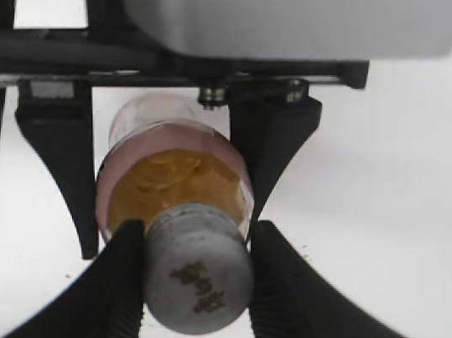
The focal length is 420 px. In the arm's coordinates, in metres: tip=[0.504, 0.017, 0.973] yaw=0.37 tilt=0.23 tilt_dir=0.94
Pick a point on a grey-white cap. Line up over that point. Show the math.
Grey-white cap: pixel (199, 277)
Spot straight below the gripper: (199, 253)
Error right in the image ≈ -0.003 m
Error up in the image ≈ 0.002 m
Image right, in the arm's axes = (cos(yaw), sin(yaw)) = (cos(0.37), sin(0.37)) = (0.932, 0.362)
Image up, in the arm's axes = (-sin(yaw), cos(yaw)) = (-0.362, 0.932)
Move = error right × image right + error up × image up = -0.003 × (0.932, 0.362) + 0.002 × (-0.362, 0.932) = (-0.004, 0.001) m
Goal = tip + move = (0.504, 0.017) + (-0.004, 0.001) = (0.500, 0.018) m
Distance to move = √((-0.004)² + 0.001²) = 0.004 m
Lined up before the move (within 0.02 m)? 0.004 < 0.02, so yes
